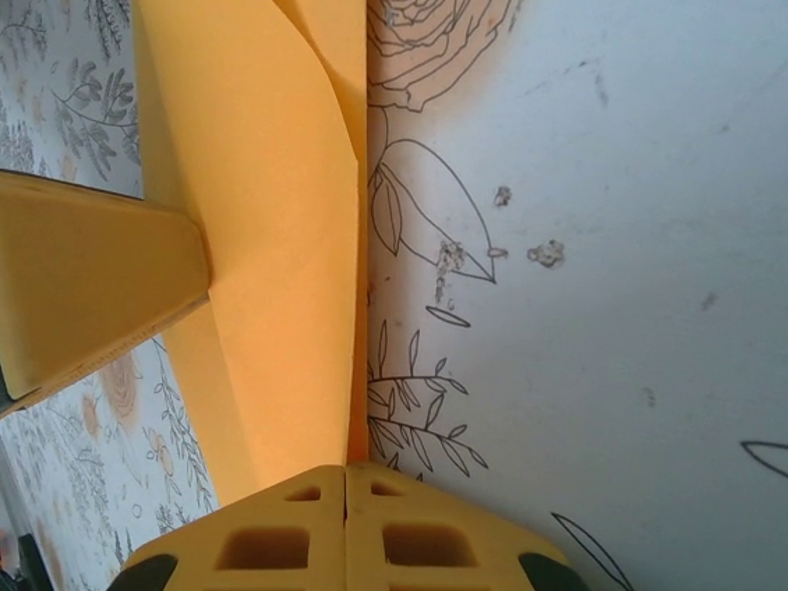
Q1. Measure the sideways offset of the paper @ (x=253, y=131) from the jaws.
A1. 1.7 centimeters left

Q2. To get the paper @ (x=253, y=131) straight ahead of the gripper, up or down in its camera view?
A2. Up

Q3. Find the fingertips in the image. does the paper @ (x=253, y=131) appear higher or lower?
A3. Higher

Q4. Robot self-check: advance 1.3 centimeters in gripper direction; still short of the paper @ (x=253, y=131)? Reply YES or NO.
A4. YES

